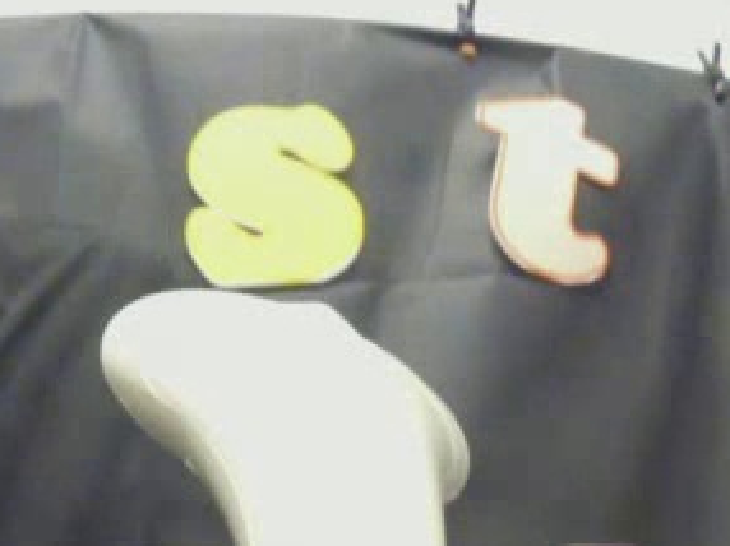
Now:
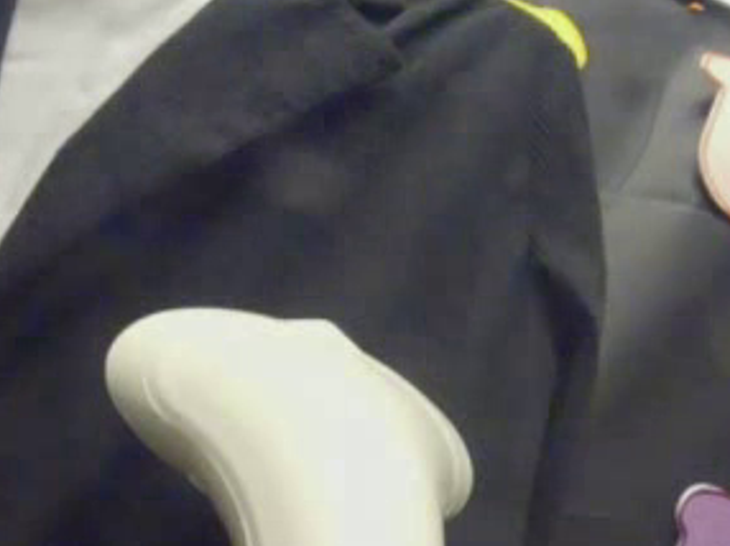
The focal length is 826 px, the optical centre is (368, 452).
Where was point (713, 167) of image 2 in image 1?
[508, 226]
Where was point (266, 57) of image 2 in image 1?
out of view
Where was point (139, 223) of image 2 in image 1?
out of view
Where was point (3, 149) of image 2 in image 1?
out of view
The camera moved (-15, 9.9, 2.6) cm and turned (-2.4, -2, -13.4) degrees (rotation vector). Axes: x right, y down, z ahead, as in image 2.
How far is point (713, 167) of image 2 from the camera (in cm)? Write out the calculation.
Match in image 1: (508, 226)
Lens distortion: too large to triangulate
Depth ≈ 87.5 cm
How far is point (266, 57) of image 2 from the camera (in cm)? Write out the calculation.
Match in image 1: out of view, so can't triangulate
Depth ≈ 27.7 cm
